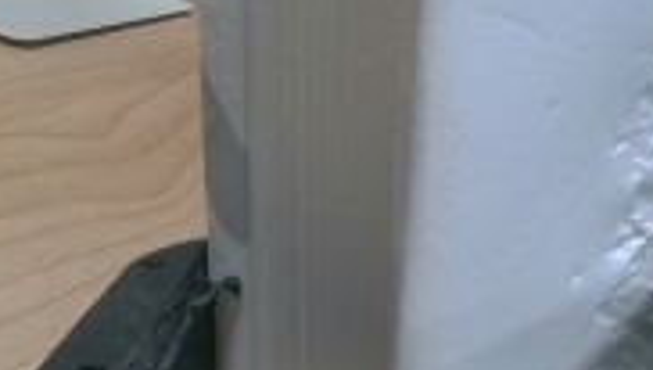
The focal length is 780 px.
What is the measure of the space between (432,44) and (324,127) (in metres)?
0.012

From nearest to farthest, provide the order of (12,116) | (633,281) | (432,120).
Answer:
(432,120), (633,281), (12,116)

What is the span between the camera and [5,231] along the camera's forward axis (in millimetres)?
181

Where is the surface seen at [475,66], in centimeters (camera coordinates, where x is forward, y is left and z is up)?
(6.3, -1.2, 1.0)

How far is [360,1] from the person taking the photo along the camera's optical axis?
0.207 feet

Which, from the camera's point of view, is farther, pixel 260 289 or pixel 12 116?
pixel 12 116

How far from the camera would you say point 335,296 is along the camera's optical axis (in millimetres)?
72

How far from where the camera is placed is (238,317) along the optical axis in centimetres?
8.1

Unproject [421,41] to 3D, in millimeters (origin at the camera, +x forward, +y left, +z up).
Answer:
(61, -7, 11)

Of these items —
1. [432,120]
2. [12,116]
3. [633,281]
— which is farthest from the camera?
[12,116]

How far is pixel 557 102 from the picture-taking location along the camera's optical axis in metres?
0.070

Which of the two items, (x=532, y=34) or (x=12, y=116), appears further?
(x=12, y=116)

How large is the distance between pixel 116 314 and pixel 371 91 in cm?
3.5

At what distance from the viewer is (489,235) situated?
6.9cm

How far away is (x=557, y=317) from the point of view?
7.8 centimetres

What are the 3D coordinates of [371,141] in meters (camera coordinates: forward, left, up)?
(0.065, -0.004, 0.003)

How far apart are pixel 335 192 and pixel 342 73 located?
0.034 ft

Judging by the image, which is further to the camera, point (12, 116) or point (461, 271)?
point (12, 116)

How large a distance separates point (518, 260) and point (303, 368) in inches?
0.93

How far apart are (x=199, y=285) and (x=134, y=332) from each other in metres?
0.013

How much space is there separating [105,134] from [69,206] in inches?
1.33

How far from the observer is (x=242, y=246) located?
0.078m

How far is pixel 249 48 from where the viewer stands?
7.1 centimetres
